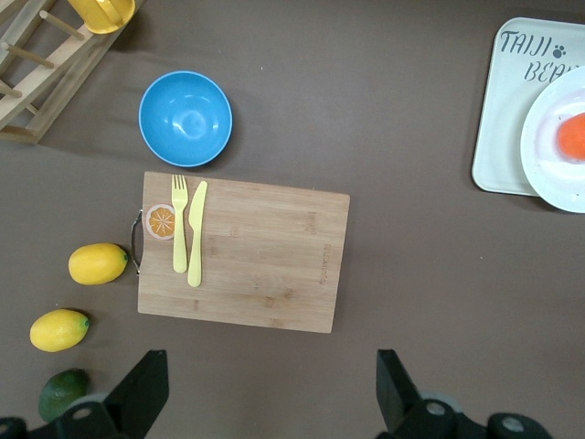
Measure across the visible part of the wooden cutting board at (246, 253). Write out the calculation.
Actual span: about 32.3 cm
Edges: (143, 242), (340, 264)
Apparent span = sqrt((340 - 143)^2 + (264 - 242)^2) = 198 px
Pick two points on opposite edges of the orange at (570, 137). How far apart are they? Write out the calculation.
Actual span: about 6.1 cm
Edges: (570, 118), (570, 157)
Apparent span = 157 - 118 = 39 px
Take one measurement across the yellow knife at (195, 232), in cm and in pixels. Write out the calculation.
Actual span: about 16.3 cm
Edges: (192, 285), (198, 186)
Apparent span = sqrt((198 - 192)^2 + (285 - 186)^2) = 99 px
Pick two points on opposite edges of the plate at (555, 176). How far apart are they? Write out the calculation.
Actual span: about 19.1 cm
Edges: (553, 83), (553, 204)
Apparent span = 204 - 83 = 121 px
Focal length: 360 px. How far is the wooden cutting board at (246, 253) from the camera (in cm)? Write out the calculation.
Distance = focal length * actual span / apparent span = 360 * 32.3 / 198 = 58.7 cm
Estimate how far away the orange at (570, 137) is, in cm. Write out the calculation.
Distance = focal length * actual span / apparent span = 360 * 6.1 / 39 = 56.3 cm
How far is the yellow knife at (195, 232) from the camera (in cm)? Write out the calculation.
Distance = focal length * actual span / apparent span = 360 * 16.3 / 99 = 59.3 cm
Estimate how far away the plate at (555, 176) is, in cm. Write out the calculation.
Distance = focal length * actual span / apparent span = 360 * 19.1 / 121 = 56.8 cm
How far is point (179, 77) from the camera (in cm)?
50.6
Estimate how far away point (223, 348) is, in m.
0.61
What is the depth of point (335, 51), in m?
0.55
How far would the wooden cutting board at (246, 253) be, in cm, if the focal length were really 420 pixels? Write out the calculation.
Distance = focal length * actual span / apparent span = 420 * 32.3 / 198 = 68.5 cm
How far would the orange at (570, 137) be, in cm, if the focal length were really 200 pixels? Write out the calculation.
Distance = focal length * actual span / apparent span = 200 * 6.1 / 39 = 31.3 cm
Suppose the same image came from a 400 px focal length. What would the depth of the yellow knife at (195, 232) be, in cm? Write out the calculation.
Distance = focal length * actual span / apparent span = 400 * 16.3 / 99 = 65.9 cm
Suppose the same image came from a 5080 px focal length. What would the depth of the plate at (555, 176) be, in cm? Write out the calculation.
Distance = focal length * actual span / apparent span = 5080 * 19.1 / 121 = 801.9 cm
